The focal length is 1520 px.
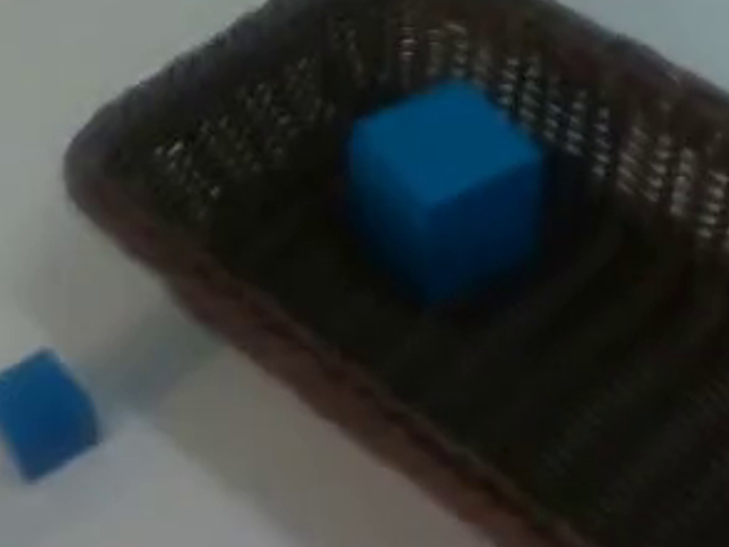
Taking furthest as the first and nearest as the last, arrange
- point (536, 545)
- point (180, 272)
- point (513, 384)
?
point (513, 384), point (180, 272), point (536, 545)

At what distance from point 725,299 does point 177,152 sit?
8.13 inches

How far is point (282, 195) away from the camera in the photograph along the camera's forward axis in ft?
1.951

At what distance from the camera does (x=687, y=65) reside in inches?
25.78

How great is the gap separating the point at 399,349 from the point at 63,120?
20.1cm

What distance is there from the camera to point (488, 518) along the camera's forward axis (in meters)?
0.429

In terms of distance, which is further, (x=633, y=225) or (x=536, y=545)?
(x=633, y=225)

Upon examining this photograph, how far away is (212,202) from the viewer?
575 mm

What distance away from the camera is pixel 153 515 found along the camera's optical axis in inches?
20.24

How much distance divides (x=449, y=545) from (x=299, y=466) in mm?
60

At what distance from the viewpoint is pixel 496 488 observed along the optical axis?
0.429m

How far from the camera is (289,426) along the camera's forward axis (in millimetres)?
536

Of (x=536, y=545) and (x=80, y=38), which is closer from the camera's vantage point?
(x=536, y=545)

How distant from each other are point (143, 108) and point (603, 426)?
0.197m

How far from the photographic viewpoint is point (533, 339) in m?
0.544

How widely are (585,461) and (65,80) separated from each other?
0.983ft

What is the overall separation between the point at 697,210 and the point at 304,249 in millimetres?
147

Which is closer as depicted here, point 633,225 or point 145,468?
point 145,468

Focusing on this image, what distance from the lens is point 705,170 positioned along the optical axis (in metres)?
0.546

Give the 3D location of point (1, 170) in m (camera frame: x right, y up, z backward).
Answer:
(-0.150, 0.043, -0.633)

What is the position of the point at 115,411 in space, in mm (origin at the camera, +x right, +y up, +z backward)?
(-88, -49, -544)

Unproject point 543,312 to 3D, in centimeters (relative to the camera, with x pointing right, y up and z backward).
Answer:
(6.5, -1.4, -55.1)

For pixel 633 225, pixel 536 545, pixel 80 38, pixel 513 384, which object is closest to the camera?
pixel 536 545
